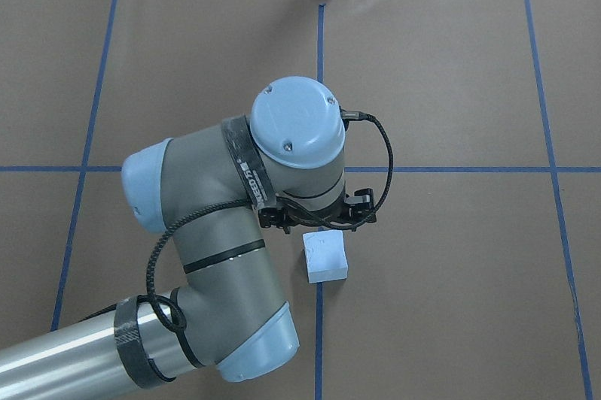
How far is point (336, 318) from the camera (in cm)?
81.1
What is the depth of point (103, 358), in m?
0.437
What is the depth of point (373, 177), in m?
0.892
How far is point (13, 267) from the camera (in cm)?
82.7
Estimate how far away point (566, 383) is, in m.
0.780
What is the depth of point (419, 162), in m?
0.903
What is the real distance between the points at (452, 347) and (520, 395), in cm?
11.7
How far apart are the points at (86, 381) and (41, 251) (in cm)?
48.7
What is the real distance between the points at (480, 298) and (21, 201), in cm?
76.0
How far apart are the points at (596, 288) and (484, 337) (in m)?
0.201
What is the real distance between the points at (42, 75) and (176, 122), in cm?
27.1
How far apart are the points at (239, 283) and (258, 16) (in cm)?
74.1
